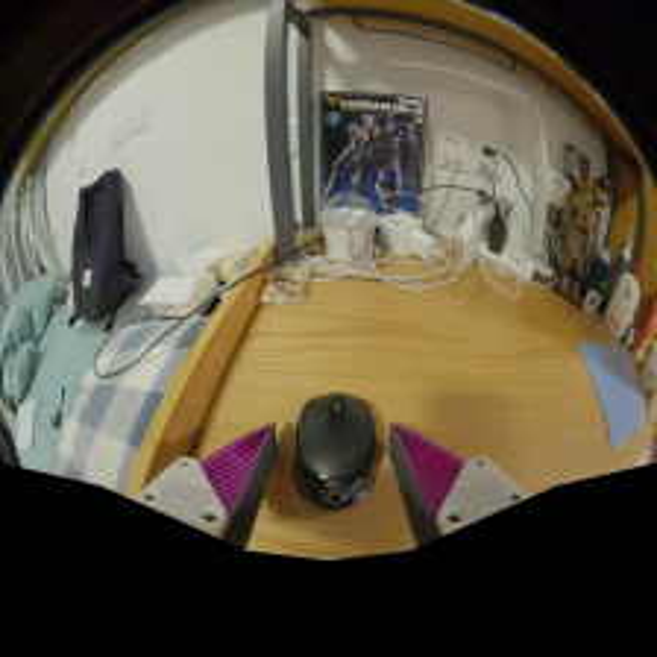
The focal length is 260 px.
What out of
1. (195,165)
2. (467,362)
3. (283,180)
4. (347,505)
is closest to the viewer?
(347,505)

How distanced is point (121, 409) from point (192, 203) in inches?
22.35

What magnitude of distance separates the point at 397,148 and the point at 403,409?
423 millimetres

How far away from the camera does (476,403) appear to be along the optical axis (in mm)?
219

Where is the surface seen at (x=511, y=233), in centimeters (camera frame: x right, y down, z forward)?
(45.6, -23.6, 48.4)

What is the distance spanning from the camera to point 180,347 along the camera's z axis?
0.314 meters

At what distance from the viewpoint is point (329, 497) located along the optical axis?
144 millimetres

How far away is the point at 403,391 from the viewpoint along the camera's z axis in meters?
0.238

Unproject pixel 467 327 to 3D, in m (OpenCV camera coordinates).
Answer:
(0.180, -0.001, 0.300)

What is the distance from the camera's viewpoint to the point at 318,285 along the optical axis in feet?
1.232

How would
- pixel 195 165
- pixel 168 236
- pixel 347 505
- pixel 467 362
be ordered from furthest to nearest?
1. pixel 168 236
2. pixel 195 165
3. pixel 467 362
4. pixel 347 505

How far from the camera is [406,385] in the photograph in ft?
0.798

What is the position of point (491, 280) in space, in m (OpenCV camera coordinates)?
(0.287, -0.084, 0.384)

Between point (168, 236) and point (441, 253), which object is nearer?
point (441, 253)

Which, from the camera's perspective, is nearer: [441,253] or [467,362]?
[467,362]

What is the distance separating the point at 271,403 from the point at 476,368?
0.731ft

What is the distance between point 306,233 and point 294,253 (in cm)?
9.0

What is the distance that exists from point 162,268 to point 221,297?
44.2cm

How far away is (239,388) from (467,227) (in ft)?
1.391

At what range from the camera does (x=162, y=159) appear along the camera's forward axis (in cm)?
46.8

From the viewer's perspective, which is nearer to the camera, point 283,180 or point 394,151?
point 283,180

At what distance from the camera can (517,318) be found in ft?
1.013

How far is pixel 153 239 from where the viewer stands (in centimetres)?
64.7
